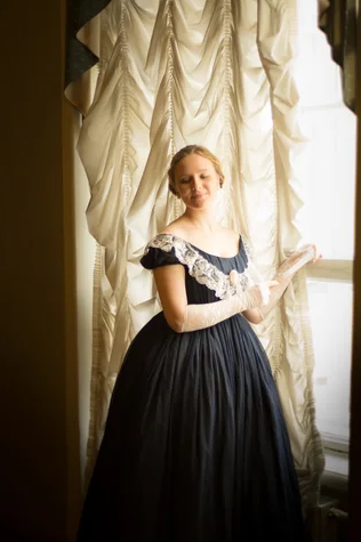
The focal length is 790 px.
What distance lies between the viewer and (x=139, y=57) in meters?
2.24

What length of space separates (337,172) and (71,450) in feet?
3.96

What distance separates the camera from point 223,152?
6.86ft

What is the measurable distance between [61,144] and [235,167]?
0.65 metres

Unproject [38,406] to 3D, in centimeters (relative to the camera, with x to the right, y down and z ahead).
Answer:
(-48, 46, 263)

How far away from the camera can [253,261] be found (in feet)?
6.58

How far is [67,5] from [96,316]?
923 mm

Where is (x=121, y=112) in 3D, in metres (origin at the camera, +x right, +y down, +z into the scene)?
(-0.17, -0.45, 2.27)

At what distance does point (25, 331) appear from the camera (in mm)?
2647

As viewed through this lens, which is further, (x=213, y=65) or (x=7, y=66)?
(x=7, y=66)

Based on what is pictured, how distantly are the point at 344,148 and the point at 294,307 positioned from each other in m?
0.45

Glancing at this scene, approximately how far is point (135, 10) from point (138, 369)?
3.31 ft

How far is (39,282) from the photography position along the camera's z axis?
258cm

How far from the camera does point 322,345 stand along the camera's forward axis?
2.15 meters

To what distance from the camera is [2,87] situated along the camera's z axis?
8.70ft

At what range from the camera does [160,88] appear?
2136mm

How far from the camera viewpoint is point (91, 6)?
7.39 feet

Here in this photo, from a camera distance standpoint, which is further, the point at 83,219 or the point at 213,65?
the point at 83,219

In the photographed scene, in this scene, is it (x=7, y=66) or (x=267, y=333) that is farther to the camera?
(x=7, y=66)

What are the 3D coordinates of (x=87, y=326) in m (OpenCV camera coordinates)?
(-0.30, 0.18, 2.50)

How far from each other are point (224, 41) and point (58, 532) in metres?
1.63
